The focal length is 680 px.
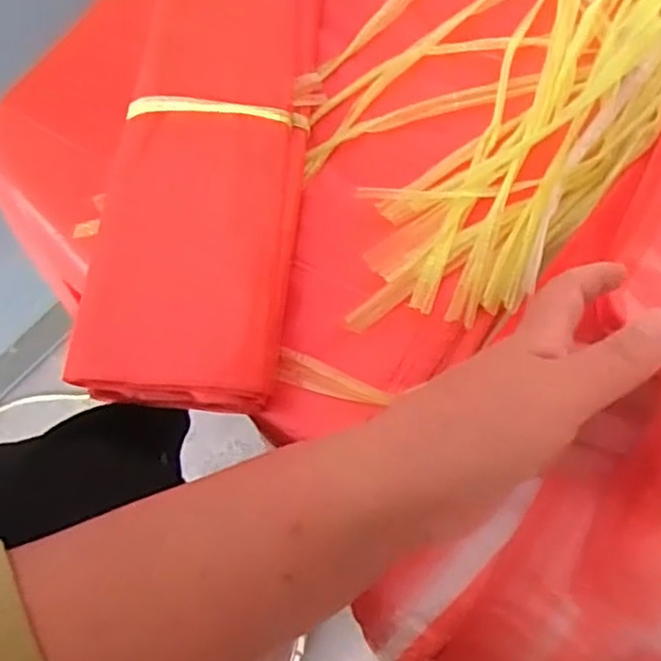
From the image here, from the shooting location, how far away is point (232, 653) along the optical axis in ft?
0.90

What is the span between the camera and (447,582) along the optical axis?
0.37 m

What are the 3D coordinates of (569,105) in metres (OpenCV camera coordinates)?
(0.169, -0.160, 0.472)

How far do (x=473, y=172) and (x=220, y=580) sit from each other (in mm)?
321

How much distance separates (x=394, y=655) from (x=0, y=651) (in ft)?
0.66

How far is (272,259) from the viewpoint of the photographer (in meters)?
0.43

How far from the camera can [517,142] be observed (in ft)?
1.53

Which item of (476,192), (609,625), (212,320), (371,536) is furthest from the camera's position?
(476,192)

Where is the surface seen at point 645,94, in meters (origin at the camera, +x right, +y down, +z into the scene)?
(0.225, -0.169, 0.475)

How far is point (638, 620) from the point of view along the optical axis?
33.6 centimetres

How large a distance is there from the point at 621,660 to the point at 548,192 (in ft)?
0.90

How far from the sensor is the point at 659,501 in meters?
0.32

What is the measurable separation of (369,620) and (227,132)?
11.91 inches

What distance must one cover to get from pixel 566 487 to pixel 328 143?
28.2 cm

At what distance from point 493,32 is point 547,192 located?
142 millimetres

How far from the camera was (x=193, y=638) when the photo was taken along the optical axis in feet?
0.87

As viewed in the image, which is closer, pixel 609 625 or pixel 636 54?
pixel 609 625

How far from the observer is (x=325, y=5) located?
524 mm

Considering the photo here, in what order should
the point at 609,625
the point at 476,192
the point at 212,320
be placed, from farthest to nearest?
the point at 476,192 > the point at 212,320 > the point at 609,625

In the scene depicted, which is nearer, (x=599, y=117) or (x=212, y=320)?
(x=212, y=320)

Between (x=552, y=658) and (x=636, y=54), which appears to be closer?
(x=552, y=658)

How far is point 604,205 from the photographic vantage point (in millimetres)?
446

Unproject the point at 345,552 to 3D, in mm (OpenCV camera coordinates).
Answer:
(6, 82, 262)
